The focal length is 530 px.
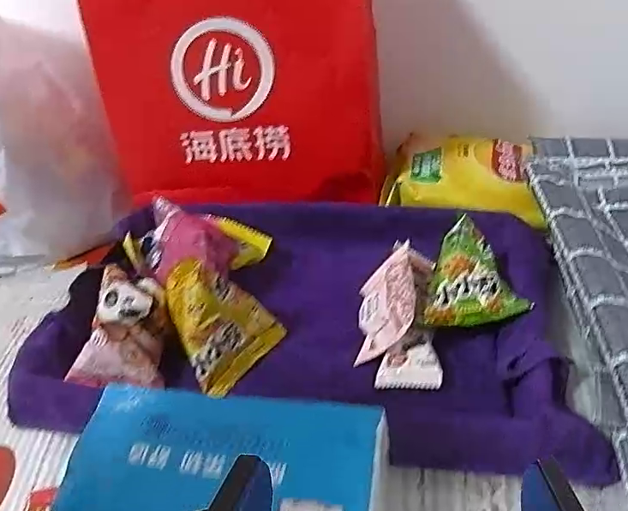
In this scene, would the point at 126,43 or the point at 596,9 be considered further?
the point at 596,9

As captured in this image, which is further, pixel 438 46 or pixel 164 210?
pixel 438 46

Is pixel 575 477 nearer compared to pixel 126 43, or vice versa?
pixel 575 477

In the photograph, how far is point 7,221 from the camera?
439mm

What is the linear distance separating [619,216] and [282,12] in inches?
12.03

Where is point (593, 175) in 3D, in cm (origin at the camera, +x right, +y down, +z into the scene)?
(23.3, -7.5, 40.2)

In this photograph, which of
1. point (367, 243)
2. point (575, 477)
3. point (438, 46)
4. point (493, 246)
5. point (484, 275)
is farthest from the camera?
point (438, 46)

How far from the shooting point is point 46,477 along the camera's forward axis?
0.290 meters

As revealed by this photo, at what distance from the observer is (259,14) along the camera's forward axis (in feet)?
1.158

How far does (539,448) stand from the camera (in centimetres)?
23.8

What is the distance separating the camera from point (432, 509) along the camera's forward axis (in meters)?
0.245

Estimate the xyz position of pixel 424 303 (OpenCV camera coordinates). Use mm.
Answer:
(70, 30, 329)

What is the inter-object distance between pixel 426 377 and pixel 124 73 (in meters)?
0.331

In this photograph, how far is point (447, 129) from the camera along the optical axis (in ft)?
1.668

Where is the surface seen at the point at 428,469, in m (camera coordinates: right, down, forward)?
(0.061, 0.116, 0.265)

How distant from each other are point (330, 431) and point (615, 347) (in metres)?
0.166

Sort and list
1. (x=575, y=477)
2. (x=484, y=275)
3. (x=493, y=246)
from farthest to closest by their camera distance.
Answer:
1. (x=493, y=246)
2. (x=484, y=275)
3. (x=575, y=477)

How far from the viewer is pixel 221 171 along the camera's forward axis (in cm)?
44.2

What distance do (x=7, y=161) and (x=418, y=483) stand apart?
41.2 centimetres

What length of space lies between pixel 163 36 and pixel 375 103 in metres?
0.177

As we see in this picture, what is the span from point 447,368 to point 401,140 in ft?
0.925

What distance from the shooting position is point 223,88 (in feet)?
1.296

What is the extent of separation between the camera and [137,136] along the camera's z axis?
1.427 feet
